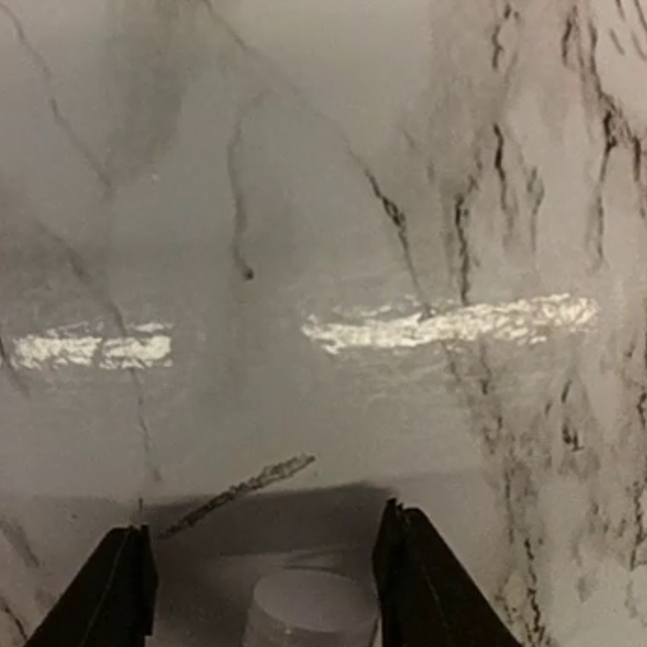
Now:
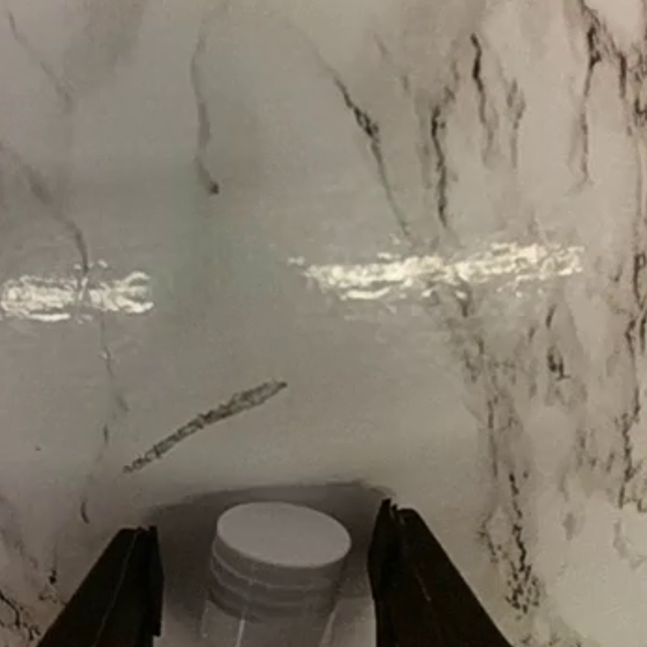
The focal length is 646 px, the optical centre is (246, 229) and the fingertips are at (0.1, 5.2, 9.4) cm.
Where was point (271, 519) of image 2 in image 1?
[302, 584]
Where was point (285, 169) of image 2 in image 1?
[316, 256]
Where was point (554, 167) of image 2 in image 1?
[571, 250]
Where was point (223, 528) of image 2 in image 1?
[258, 595]
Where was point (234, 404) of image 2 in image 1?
[265, 477]
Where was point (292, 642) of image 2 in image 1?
out of view
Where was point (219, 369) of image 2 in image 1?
[251, 444]
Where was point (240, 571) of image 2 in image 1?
[273, 635]
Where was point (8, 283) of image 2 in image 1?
[48, 357]
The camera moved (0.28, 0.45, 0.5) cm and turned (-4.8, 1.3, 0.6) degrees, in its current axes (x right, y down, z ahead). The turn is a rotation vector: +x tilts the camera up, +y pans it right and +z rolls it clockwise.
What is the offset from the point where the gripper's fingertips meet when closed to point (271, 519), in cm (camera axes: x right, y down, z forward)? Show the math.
In image 1: (302, 584)
Lens distortion: too large to triangulate
Estimated depth ≈ 9.1 cm
Right of the camera ≈ 0.4 cm
Down from the camera ≈ 4.4 cm
Offset = (right, down, depth) - fingertips = (0.4, 4.4, 9.1) - (0.1, 5.2, 9.4) = (0.3, -0.8, -0.3) cm
Between the fingers? yes
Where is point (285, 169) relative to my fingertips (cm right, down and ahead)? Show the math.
In image 1: (316, 256)
Lens distortion: small
With the camera's turn undone = (316, 256) rotated by (4.8, -1.3, -0.6) degrees = (301, 201)
Shift in y = 201 - 169 = 32 px
Pixels from centre = 201 - 229 = -28 px
Depth = (focal length × move down - pixels from centre × move ahead) / shift = (646 × 0.45 - (-28) × 0.5) / 32 = (290.7 - (-14)) / 32 = 304.7 / 32 = 9.5 cm
Right of the camera = (x - centre x) × depth / focal length = (285 - 246) × 9.5 / 646 = 0.6 cm
Down from the camera = (y - centre y) × depth / focal length = (169 - 229) × 9.5 / 646 = -0.9 cm
Offset = (right, down, depth) - fingertips = (0.6, -0.9, 9.5) - (0.1, 5.2, 9.4) = (0.5, -6.1, 0.1) cm
Between the fingers? no
